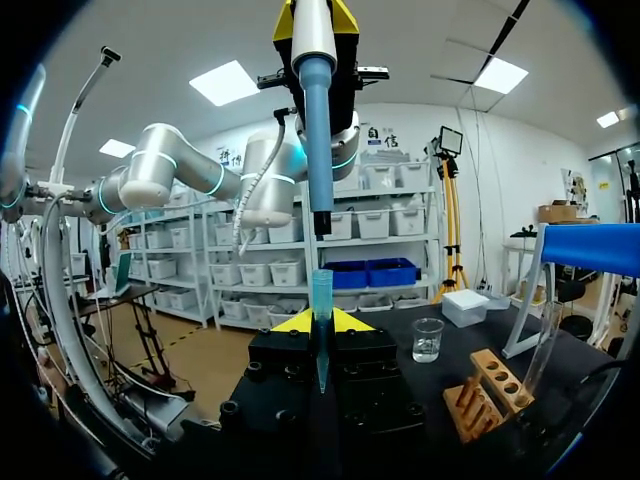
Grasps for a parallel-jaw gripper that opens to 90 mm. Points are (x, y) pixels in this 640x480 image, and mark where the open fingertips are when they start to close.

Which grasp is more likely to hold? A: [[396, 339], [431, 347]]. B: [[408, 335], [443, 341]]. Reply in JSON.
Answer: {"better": "B", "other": "slips"}

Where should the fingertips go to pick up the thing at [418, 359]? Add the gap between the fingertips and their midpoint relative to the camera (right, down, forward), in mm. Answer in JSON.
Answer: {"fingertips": [[406, 336], [447, 337]], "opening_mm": 89, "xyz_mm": [213, 214, 363]}

